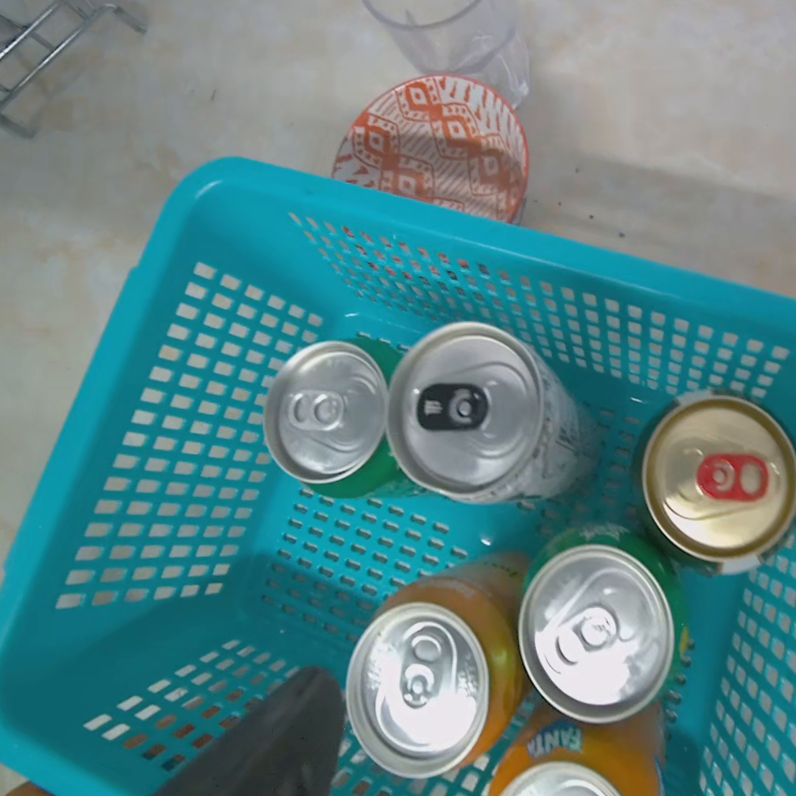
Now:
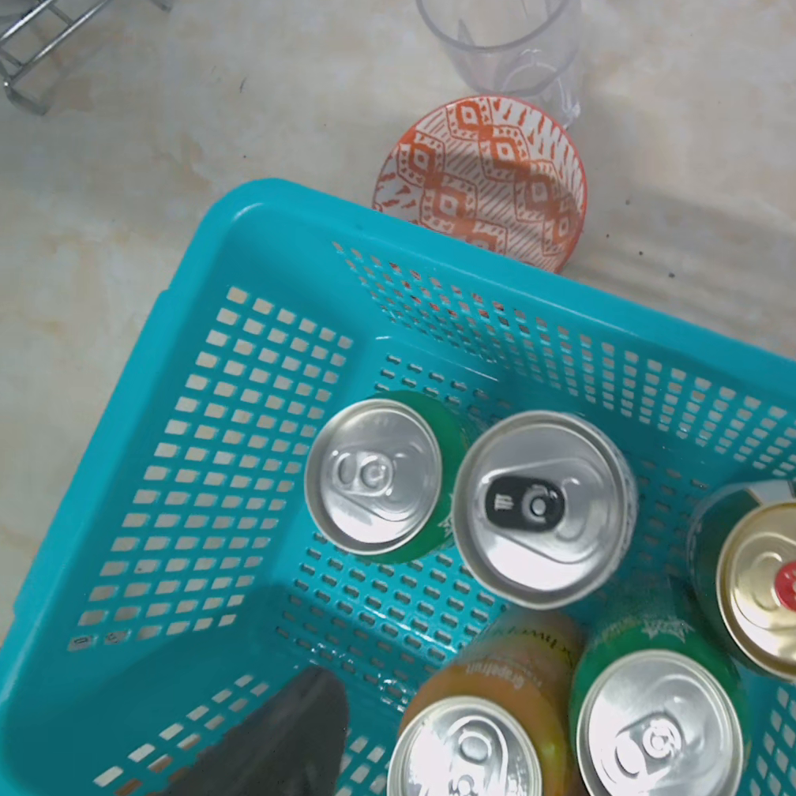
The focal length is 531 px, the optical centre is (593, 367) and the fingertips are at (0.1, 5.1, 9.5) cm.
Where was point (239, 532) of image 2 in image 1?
[221, 502]
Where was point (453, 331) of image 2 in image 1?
[412, 297]
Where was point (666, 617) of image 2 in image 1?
[605, 523]
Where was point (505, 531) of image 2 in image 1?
[434, 433]
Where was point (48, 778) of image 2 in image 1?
[41, 722]
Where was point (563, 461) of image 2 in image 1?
[486, 367]
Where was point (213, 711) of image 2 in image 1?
[200, 669]
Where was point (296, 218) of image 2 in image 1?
[254, 191]
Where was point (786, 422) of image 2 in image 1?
[716, 341]
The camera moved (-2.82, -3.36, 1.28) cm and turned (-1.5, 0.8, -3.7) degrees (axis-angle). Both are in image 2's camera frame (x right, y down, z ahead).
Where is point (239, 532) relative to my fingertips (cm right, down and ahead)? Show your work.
Match in image 1: (221, 502)
Lens distortion: small
With the camera's turn undone = (221, 502) rotated by (1.5, -0.8, 3.7) degrees = (204, 464)
Shift in y = 464 - 532 = -68 px
Pixels from centre = 464 - 367 = 97 px
Depth = (focal length × move down - pixels from centre × move ahead) / shift = (531 × (-3.36) - 97 × 1.28) / (-68) = (-1784.16 - 124.16) / (-68) = -1908.32 / (-68) = 28.1 cm
Right of the camera ≈ -18.7 cm
Down from the camera ≈ 8.2 cm
Offset = (right, down, depth) - fingertips = (-18.7, 8.2, 28.1) - (0.1, 5.1, 9.5) = (-18.8, 3.1, 18.6) cm
Between the fingers? no
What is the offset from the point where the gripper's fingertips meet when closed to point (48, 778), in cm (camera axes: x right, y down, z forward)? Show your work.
Match in image 1: (41, 722)
Lens distortion: small
With the camera's turn undone = (41, 722) rotated by (1.5, -0.8, 3.7) degrees = (13, 671)
Shift in y = 671 - 778 = -107 px
Pixels from centre = 671 - 367 = 304 px
Depth = (focal length × move down - pixels from centre × move ahead) / shift = (531 × (-3.36) - 304 × 1.28) / (-107) = (-1784.16 - 389.12) / (-107) = -2173.28 / (-107) = 20.3 cm
Right of the camera ≈ -21.0 cm
Down from the camera ≈ 14.7 cm
Offset = (right, down, depth) - fingertips = (-21.0, 14.7, 20.3) - (0.1, 5.1, 9.5) = (-21.1, 9.6, 10.8) cm
Between the fingers? no
